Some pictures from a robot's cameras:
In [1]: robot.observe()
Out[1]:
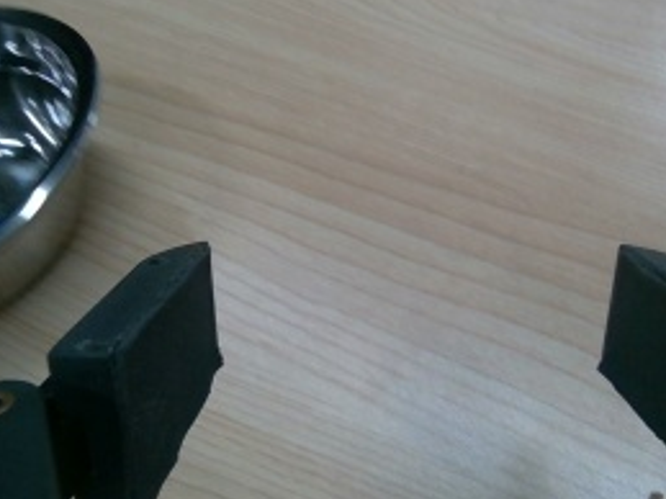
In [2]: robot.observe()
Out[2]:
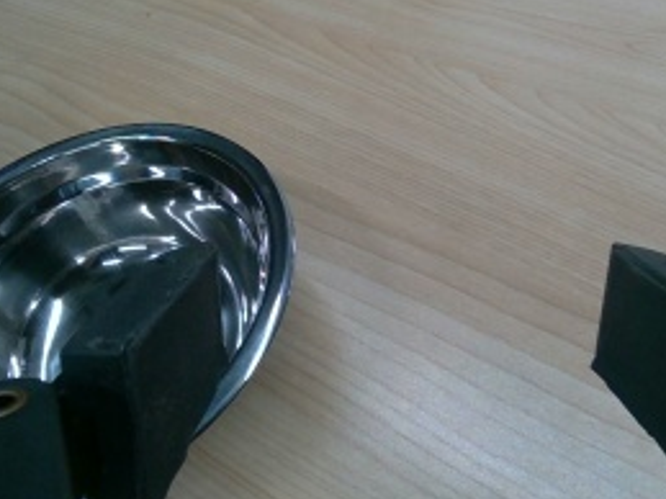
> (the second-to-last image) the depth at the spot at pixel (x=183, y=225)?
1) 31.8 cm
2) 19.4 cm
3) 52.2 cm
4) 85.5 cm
2) 19.4 cm
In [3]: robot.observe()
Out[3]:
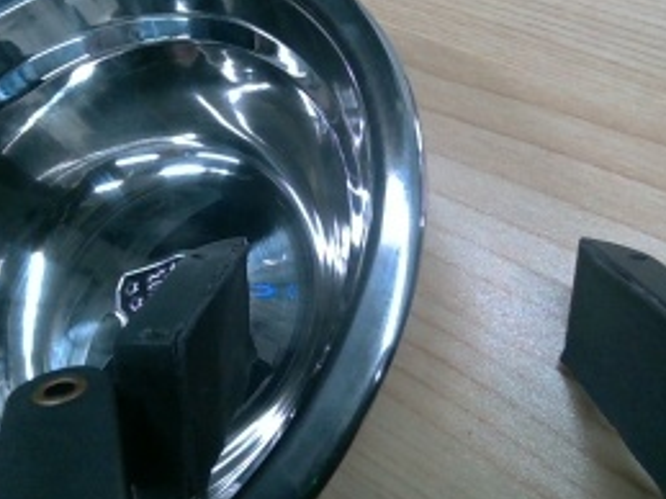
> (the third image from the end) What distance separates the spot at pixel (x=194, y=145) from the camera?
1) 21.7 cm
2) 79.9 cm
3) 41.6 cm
1) 21.7 cm
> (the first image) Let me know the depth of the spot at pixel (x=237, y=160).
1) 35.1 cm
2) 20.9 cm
2) 20.9 cm
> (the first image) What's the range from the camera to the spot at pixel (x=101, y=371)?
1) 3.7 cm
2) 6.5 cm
2) 6.5 cm
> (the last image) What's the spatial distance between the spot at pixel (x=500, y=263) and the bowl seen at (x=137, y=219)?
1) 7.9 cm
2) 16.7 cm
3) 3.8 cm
1) 7.9 cm
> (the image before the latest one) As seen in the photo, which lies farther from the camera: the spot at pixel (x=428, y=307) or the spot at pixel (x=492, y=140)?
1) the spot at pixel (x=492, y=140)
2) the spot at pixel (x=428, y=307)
1) the spot at pixel (x=492, y=140)
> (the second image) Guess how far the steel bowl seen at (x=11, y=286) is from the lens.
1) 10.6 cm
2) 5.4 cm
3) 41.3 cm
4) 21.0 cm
4) 21.0 cm
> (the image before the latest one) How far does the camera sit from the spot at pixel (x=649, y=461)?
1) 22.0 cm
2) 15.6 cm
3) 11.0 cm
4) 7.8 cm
2) 15.6 cm
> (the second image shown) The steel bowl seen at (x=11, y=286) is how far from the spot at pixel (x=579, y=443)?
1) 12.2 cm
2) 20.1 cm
2) 20.1 cm
